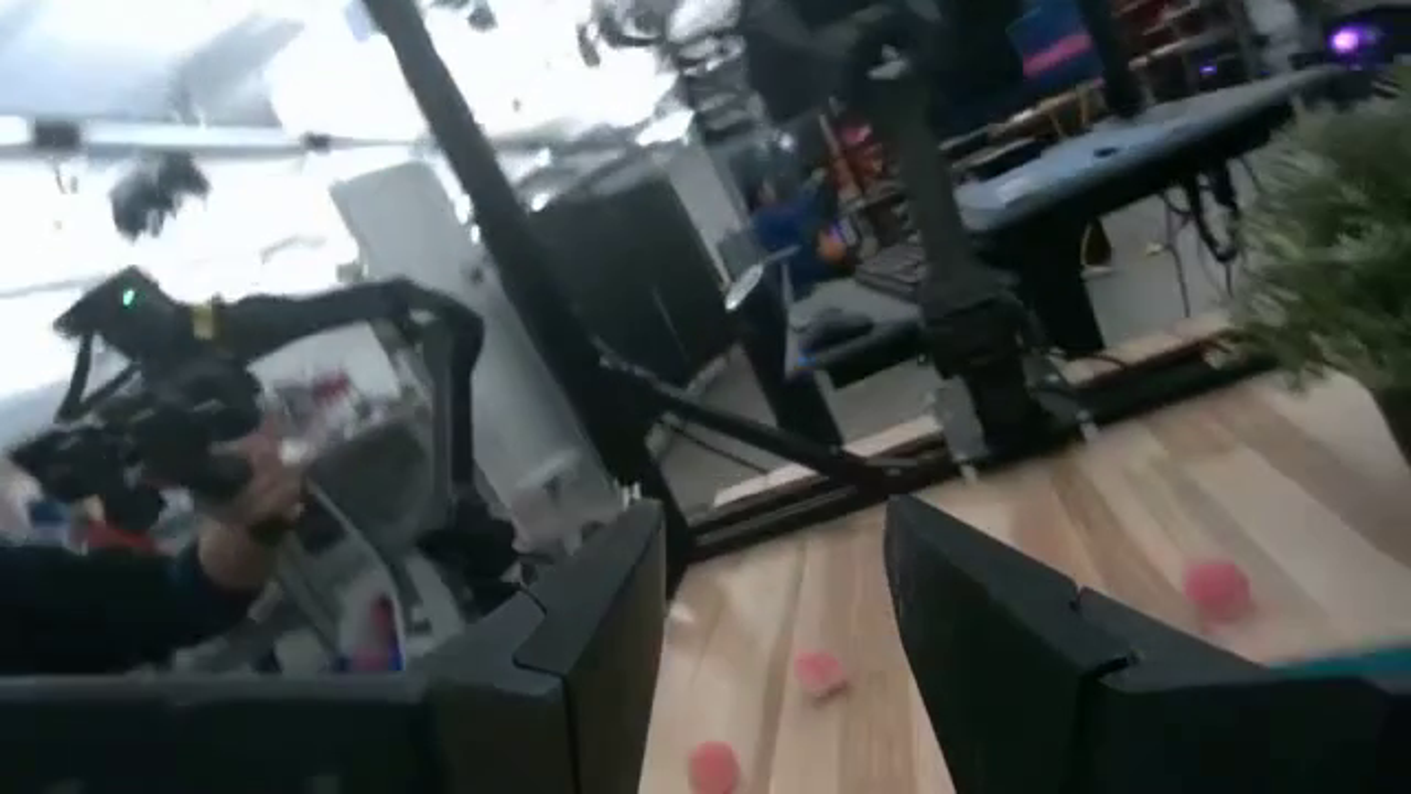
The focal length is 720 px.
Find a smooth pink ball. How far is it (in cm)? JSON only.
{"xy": [1218, 583], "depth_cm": 38.8}
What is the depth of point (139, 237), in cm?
358.0
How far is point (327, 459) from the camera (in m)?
1.987
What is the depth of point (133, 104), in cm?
305.7
